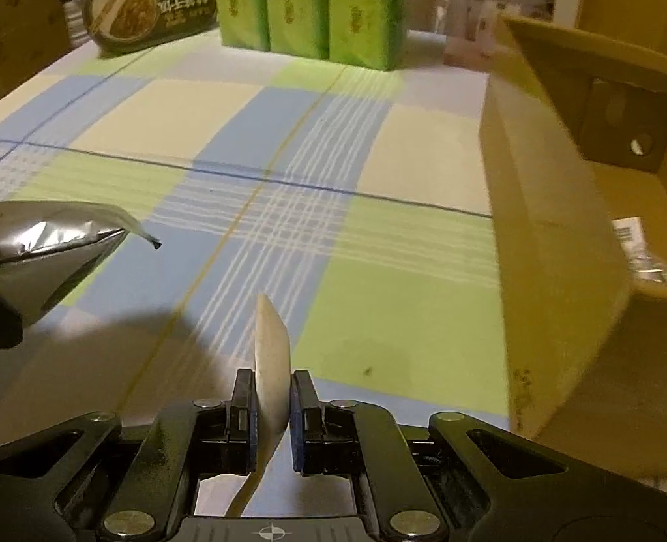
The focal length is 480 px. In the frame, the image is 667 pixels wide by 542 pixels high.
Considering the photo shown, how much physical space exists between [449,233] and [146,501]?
319 mm

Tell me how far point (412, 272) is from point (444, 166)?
0.139m

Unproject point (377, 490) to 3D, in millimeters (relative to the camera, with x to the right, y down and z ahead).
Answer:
(7, 31, 65)

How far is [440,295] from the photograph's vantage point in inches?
12.09

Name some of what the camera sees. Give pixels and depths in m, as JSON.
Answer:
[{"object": "tabletop", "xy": [306, 180], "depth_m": 0.391}, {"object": "cardboard box", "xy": [599, 232], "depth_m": 0.160}, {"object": "noodle bowl", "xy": [149, 4], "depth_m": 0.589}]

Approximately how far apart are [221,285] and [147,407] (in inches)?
3.78

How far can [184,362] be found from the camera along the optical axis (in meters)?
0.258

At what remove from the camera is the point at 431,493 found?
6.5cm

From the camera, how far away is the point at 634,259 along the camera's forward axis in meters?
0.261

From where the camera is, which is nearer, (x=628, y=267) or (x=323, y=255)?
(x=628, y=267)

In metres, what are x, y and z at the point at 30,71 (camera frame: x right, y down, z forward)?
(-0.842, -0.573, 1.107)

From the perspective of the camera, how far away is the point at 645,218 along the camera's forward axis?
1.249 feet

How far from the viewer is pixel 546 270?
218mm

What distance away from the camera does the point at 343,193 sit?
381 millimetres

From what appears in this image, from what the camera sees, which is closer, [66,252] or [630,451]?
[66,252]

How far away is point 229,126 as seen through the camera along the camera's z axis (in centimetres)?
45.2

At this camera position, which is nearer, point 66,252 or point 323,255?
point 66,252

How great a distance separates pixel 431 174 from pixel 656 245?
8.29 inches
